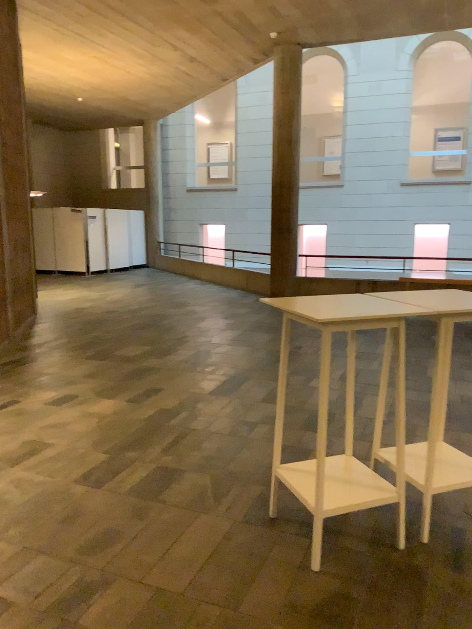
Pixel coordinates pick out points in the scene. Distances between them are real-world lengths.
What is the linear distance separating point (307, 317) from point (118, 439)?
80.4 inches

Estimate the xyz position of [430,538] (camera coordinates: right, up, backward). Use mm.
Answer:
(958, -1118, -2586)

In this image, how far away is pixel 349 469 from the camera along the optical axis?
2691 millimetres

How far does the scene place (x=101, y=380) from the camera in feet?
16.3

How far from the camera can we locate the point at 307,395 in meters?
4.59

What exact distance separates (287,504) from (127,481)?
38.9 inches

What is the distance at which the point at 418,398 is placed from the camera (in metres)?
4.32

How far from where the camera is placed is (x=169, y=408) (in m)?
4.35

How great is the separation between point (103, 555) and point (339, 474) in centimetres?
120

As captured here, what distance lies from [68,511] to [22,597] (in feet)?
2.10

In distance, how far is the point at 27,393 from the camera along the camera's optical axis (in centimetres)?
461

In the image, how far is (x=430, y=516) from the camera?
2.78 metres

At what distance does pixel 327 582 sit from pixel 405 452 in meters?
0.77

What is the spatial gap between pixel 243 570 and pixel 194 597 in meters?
0.27

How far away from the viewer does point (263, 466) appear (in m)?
3.37

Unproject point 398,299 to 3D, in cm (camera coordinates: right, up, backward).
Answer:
(75, 6, -243)

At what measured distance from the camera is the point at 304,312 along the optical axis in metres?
2.34

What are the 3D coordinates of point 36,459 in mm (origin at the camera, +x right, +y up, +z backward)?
(-1317, -966, -3432)
